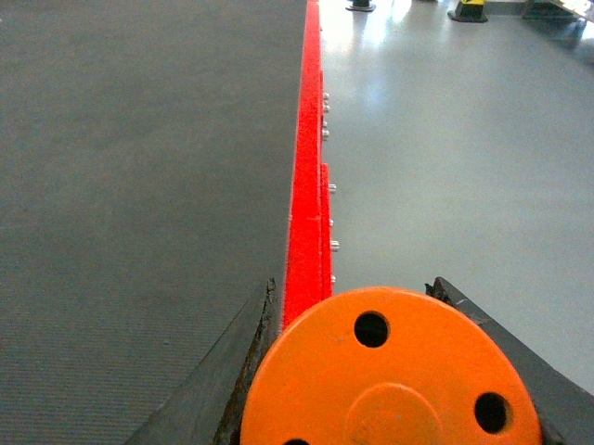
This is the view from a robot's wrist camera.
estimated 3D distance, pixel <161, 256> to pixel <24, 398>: 5.2in
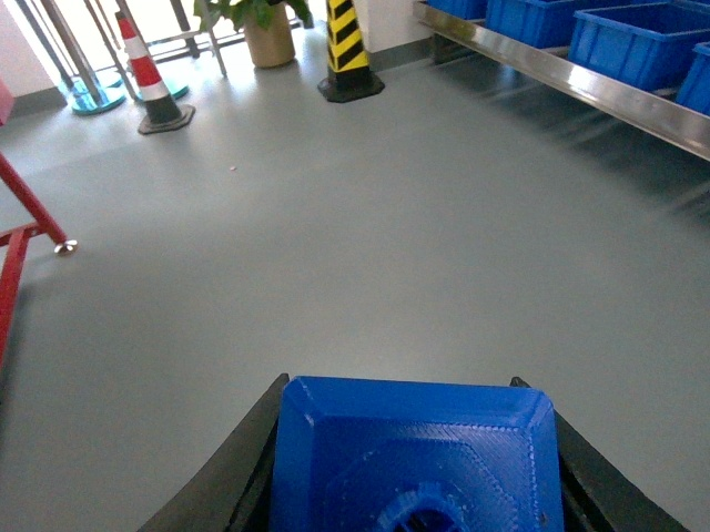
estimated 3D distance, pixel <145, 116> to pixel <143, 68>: 13.0in
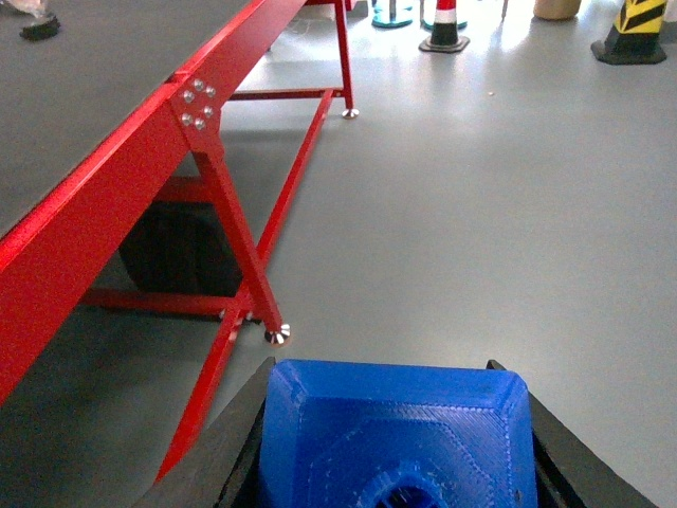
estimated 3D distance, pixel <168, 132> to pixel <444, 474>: 28.2in
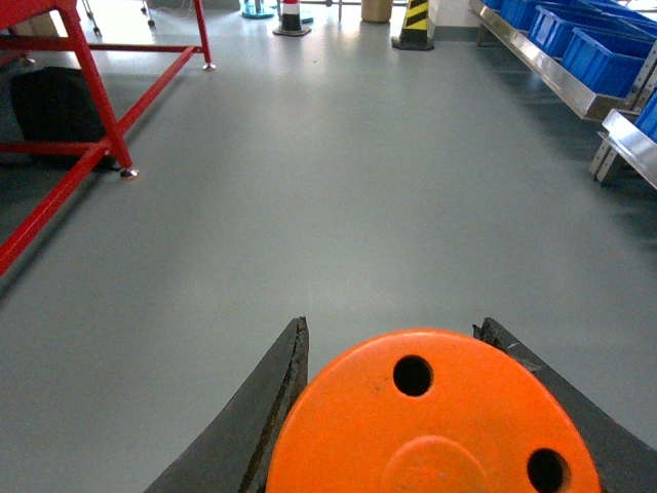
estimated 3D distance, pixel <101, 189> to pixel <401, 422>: 79.2in
